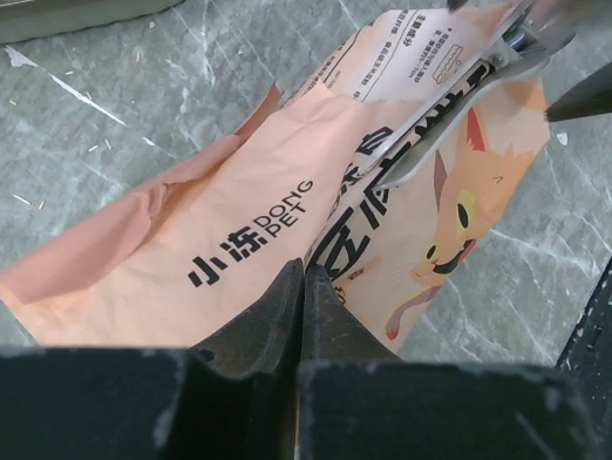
Input: Nearer to camera: the spot at pixel (x=94, y=0), or the spot at pixel (x=137, y=120)?
Output: The spot at pixel (x=94, y=0).
Input: Of the spot at pixel (x=292, y=299) and the spot at pixel (x=604, y=284), which has the smaller depth?
Output: The spot at pixel (x=292, y=299).
Input: I want to know how far the spot at pixel (x=52, y=272) is from the camera. Use cm.
Output: About 16.8 cm.
Input: Can you tell me whether the spot at pixel (x=158, y=298) or the spot at pixel (x=14, y=22) is closer to the camera?
Output: The spot at pixel (x=158, y=298).
